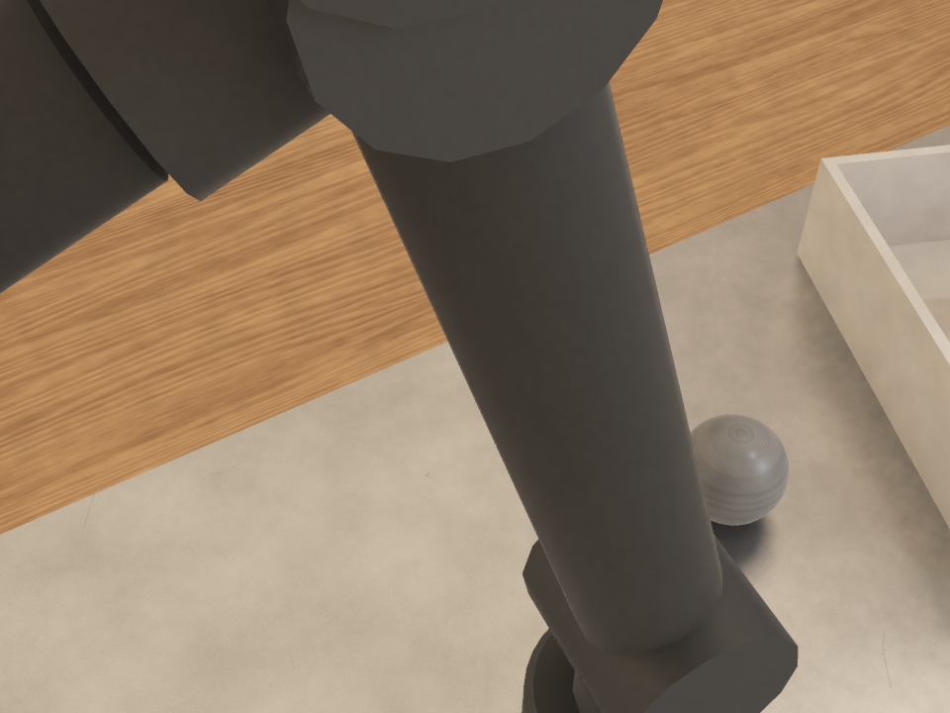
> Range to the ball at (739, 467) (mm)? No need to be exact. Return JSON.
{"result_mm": 620}
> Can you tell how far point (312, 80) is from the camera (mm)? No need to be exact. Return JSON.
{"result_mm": 221}
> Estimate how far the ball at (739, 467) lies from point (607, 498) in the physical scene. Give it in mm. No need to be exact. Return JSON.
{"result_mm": 257}
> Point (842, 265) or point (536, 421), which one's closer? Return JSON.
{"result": "point (536, 421)"}
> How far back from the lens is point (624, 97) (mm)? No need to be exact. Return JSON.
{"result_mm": 2562}
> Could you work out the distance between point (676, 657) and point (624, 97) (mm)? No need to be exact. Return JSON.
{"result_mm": 2208}
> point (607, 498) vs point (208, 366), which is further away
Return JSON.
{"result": "point (208, 366)"}
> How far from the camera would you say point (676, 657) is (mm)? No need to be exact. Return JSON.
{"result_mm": 460}
